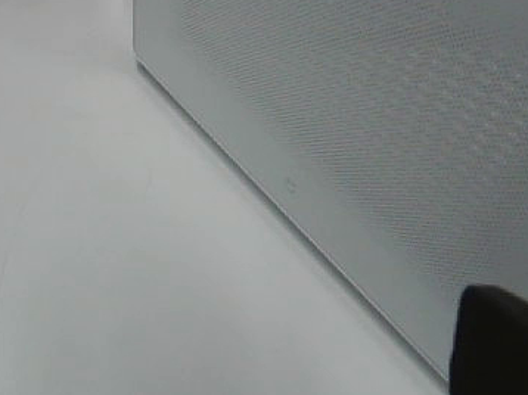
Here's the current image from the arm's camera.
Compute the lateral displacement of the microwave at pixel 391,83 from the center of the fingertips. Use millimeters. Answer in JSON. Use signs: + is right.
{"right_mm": 104}
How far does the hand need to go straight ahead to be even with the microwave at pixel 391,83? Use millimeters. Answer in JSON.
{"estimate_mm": 220}
